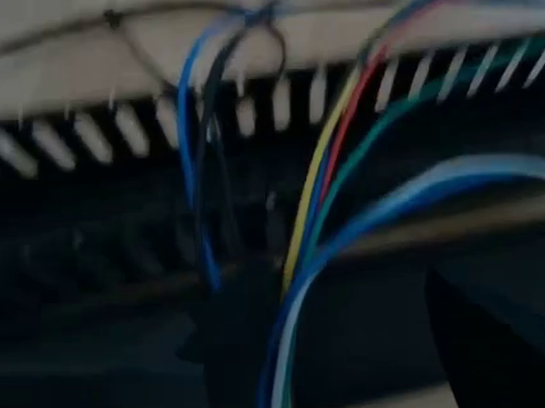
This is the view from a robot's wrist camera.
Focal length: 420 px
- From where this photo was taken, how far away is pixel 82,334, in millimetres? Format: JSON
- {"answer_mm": 154}
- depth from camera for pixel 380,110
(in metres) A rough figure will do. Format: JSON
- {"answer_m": 0.17}
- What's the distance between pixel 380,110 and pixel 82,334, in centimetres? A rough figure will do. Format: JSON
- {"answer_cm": 14}
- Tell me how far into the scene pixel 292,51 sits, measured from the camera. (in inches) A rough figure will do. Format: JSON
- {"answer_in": 8}
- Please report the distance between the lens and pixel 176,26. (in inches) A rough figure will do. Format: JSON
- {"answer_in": 9}
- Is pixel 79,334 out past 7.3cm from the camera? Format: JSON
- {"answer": true}
